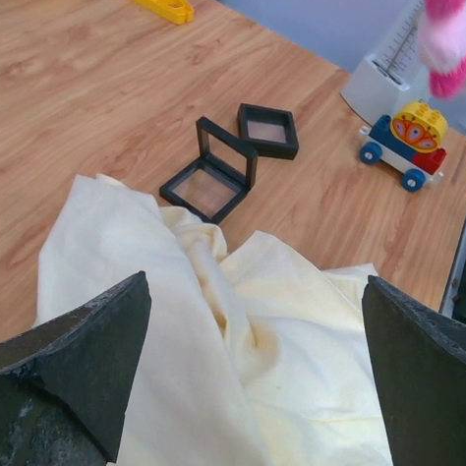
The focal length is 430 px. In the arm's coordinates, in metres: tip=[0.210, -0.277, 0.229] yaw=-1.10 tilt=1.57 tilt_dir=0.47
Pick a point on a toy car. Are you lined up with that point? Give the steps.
Toy car: pixel (404, 137)
Where the gripper would land, going straight down: (219, 374)
Error right in the picture ~ 0.217 m
Error up in the picture ~ 0.336 m
Picture right, in the arm's axes = (cos(yaw), sin(yaw)) = (cos(-1.10), sin(-1.10)) = (0.454, -0.891)
Picture up, in the arm's axes = (-sin(yaw), cos(yaw)) = (0.891, 0.454)
Move = error right * picture right + error up * picture up = 0.217 * (0.454, -0.891) + 0.336 * (0.891, 0.454) = (0.398, -0.041) m
Goal = tip + move = (0.210, -0.277) + (0.398, -0.041) = (0.608, -0.318) m
Distance to move = sqrt(0.398**2 + (-0.041)**2) = 0.400 m
Lined up (within 0.02 m)? 0.400 >= 0.02, so no
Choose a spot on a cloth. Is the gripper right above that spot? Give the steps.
Cloth: pixel (254, 394)
Where the gripper would land, going straight down: (219, 374)
Error right in the picture ~ 0.021 m
Error up in the picture ~ -0.004 m
Picture right, in the arm's axes = (cos(yaw), sin(yaw)) = (cos(-1.10), sin(-1.10)) = (0.454, -0.891)
Picture up, in the arm's axes = (-sin(yaw), cos(yaw)) = (0.891, 0.454)
Move = error right * picture right + error up * picture up = 0.021 * (0.454, -0.891) + (-0.004) * (0.891, 0.454) = (0.006, -0.021) m
Goal = tip + move = (0.210, -0.277) + (0.006, -0.021) = (0.216, -0.298) m
Distance to move = sqrt(0.006**2 + (-0.021)**2) = 0.022 m
Lined up (within 0.02 m)? 0.022 >= 0.02, so no
